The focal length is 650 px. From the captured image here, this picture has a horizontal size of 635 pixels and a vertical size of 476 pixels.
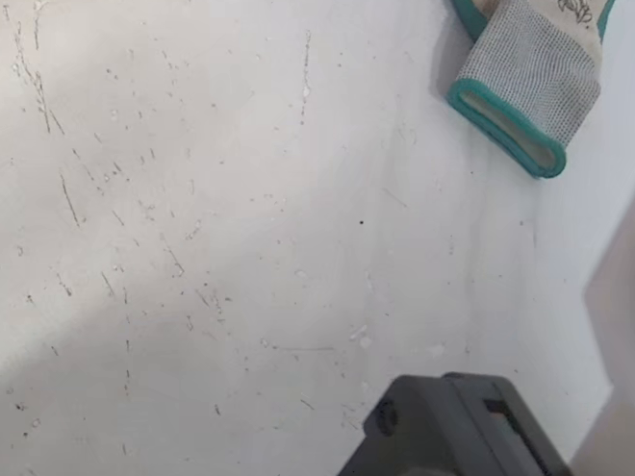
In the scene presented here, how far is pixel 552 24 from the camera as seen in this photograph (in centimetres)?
42.0

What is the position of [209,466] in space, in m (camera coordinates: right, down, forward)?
(-0.035, 0.073, 0.215)

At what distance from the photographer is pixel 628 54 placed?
51.7 centimetres

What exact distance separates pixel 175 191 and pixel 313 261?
6.4 centimetres

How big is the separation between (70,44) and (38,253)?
90 mm

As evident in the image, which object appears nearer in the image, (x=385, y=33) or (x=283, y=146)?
(x=283, y=146)

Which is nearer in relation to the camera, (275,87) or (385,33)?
(275,87)

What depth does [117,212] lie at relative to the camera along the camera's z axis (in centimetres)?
23.8

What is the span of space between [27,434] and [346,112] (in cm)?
21.3

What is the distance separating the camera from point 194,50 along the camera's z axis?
29.7cm

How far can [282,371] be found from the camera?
25.1cm

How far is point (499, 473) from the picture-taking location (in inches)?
5.28

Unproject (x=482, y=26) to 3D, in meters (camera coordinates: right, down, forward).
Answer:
(0.078, -0.101, 0.415)

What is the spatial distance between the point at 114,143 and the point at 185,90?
0.150 feet

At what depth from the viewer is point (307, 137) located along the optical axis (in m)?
0.31

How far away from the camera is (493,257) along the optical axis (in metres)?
0.35

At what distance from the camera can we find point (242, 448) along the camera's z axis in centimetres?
22.6

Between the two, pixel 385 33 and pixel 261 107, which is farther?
pixel 385 33

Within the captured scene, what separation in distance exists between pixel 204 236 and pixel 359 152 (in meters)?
0.10

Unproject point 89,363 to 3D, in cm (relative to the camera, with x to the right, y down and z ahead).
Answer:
(-7.4, 3.8, 20.5)

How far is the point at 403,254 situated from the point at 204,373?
12.0 centimetres
